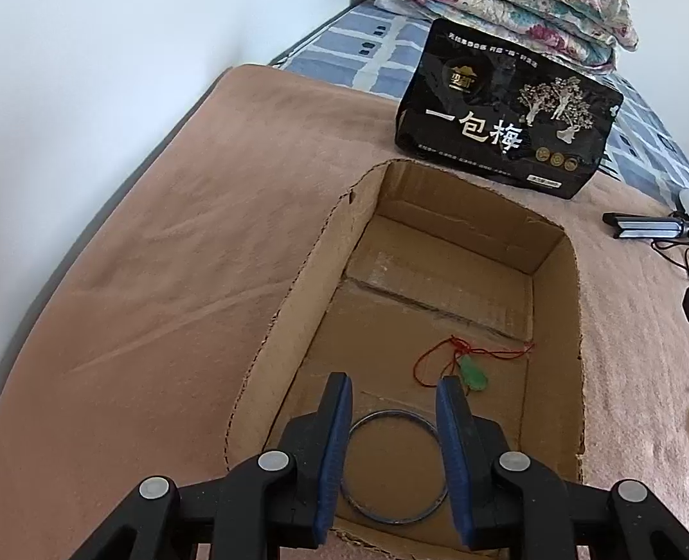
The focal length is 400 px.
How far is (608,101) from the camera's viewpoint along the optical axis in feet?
1.093

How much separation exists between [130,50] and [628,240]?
581 millimetres

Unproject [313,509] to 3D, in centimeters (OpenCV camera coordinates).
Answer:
(-0.7, 4.4, 6.8)

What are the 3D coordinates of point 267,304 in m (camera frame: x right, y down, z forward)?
(-0.054, 0.017, 0.272)

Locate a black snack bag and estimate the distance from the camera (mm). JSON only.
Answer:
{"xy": [510, 112], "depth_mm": 362}

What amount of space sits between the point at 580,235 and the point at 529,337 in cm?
18.4

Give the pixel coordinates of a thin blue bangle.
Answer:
[365, 514]

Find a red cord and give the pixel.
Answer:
[462,347]

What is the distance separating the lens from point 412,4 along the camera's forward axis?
83.6 cm

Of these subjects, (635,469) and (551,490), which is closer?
(551,490)

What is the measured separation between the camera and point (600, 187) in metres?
0.456

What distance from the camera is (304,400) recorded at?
0.232 m

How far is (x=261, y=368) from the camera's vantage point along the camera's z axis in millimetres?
188

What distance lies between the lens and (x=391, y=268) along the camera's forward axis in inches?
11.94

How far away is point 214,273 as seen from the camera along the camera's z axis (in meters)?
0.281

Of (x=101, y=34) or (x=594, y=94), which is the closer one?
(x=101, y=34)

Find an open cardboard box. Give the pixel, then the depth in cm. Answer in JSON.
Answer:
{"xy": [294, 292], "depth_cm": 21.3}

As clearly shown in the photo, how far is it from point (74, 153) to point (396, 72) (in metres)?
0.518

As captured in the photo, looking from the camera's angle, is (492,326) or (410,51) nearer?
(492,326)

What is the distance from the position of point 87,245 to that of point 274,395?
0.205 meters

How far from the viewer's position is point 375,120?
43.8cm
